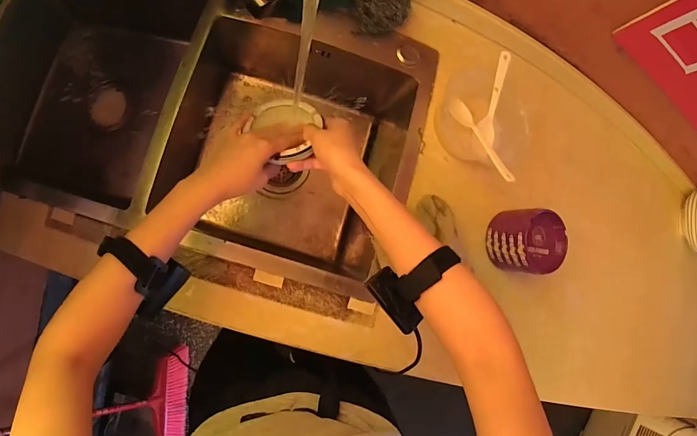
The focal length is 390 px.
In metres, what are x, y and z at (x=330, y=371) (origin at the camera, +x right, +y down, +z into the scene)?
(-0.019, 0.191, 0.462)

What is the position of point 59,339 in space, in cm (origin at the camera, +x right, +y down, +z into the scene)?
(-22.3, 9.2, 23.3)

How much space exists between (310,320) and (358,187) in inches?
8.79

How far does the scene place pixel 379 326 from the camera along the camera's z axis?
53.0cm

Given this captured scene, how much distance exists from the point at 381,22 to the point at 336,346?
46.7cm

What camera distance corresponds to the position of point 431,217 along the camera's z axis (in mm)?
508

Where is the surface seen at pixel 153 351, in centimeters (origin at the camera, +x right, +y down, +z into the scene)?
(-73.3, 50.3, 128.4)

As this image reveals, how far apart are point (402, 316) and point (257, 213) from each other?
0.40m

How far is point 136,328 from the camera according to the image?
1.26 metres

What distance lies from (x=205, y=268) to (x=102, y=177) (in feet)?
1.05

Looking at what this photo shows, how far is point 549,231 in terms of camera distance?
52.4cm

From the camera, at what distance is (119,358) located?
1.25 m

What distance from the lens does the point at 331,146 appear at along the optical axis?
0.40 m

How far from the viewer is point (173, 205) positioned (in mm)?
335

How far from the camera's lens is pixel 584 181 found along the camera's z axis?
2.121ft

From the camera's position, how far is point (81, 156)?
616 millimetres
